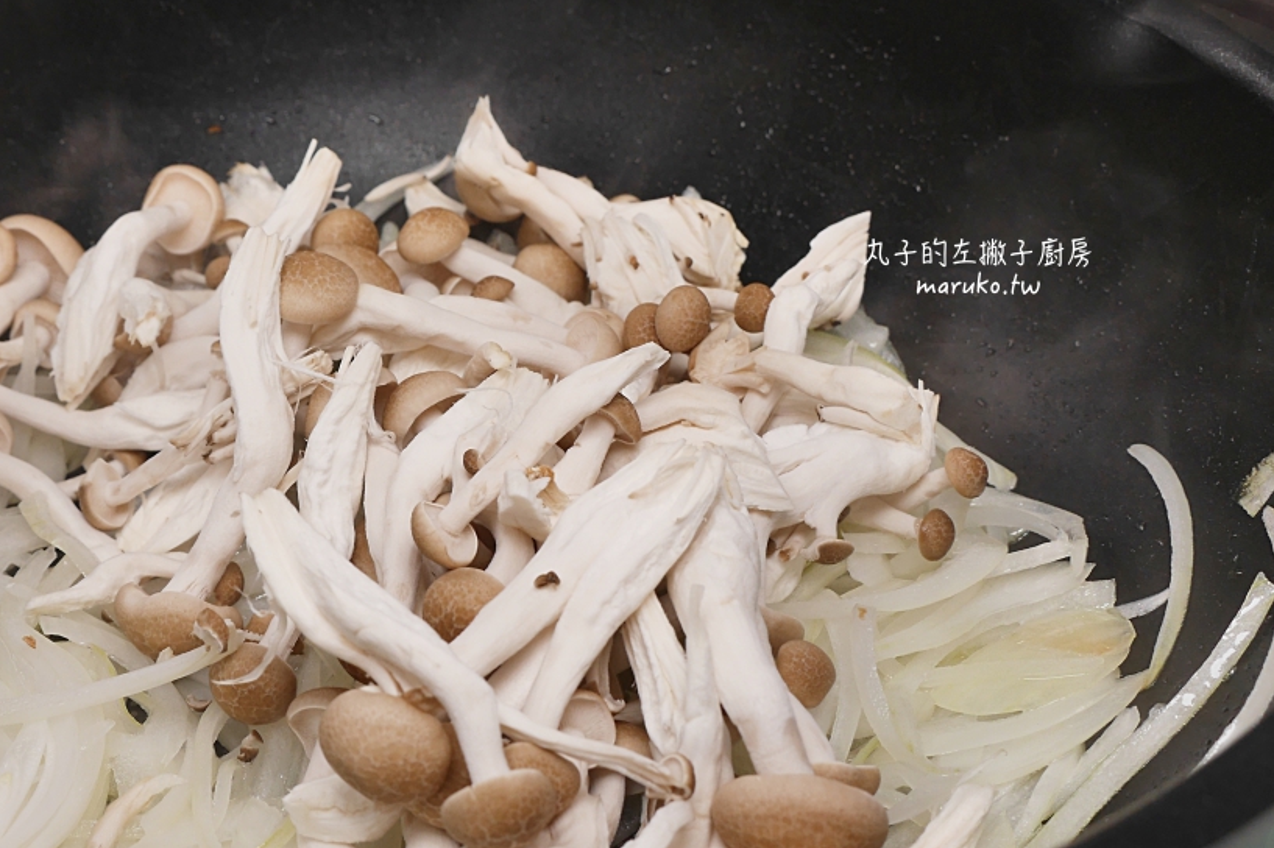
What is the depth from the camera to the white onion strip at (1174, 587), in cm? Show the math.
Opposite edges: (1138, 443), (1152, 684)
Real size across the view ≈ 3.9 cm
Size in the image = sqrt((1152 - 1138)^2 + (684 - 443)^2) = 241 px
Focal length ≈ 2030 px
Depth = focal length * real size / size in the image = 2030 * 3.9 / 241 = 32.9 cm
